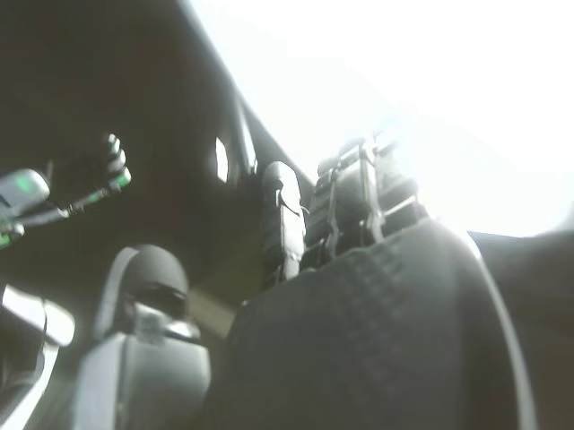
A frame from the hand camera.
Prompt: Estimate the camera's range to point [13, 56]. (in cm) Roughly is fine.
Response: about 61cm

